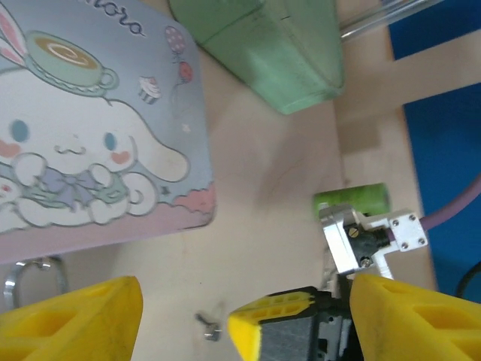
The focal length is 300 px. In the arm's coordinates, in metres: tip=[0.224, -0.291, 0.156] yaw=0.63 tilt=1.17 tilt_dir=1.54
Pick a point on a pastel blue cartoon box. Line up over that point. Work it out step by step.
Pastel blue cartoon box: pixel (106, 165)
Going straight down, the gripper lands at: (49, 287)
Error right in the image: about -0.018 m (as if seen from straight overhead; perspective puts the point's pixel right of the landing spot)
Error up in the image: about 0.052 m
Image right, in the arm's axes = (cos(yaw), sin(yaw)) = (cos(0.63), sin(0.63)) = (0.808, 0.589)
Image up, in the arm's axes = (-sin(yaw), cos(yaw)) = (-0.589, 0.808)
Move = error right * image right + error up * image up = -0.018 * (0.808, 0.589) + 0.052 * (-0.589, 0.808) = (-0.045, 0.031) m
Goal = tip + move = (0.224, -0.291) + (-0.045, 0.031) = (0.179, -0.260) m
Length of the move = sqrt((-0.045)^2 + 0.031^2) = 0.055 m
Already lined up (within 0.02 m)? 0.055 >= 0.02, so no
